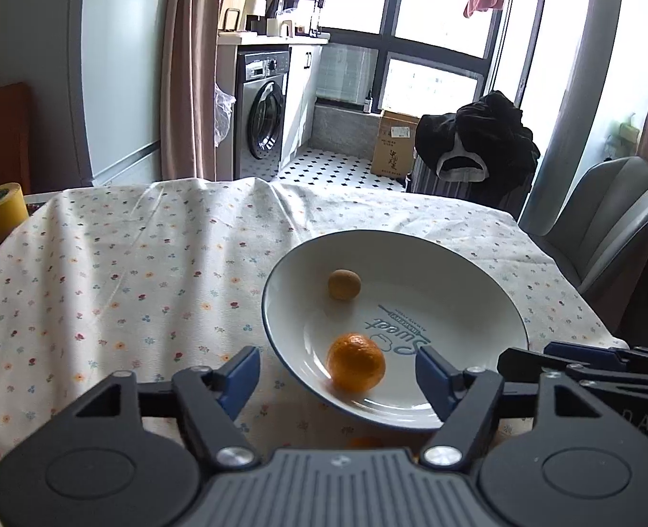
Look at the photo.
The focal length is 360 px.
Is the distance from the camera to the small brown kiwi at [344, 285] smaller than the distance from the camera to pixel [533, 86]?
yes
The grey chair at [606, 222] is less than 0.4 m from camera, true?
no
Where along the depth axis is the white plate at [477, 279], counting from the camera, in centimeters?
Looks like 30.7 cm.
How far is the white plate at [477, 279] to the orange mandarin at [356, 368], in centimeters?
Best guess: 16.2 cm.
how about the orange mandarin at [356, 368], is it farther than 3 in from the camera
yes
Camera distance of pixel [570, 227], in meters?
The camera is 1.029 m from pixel [570, 227].
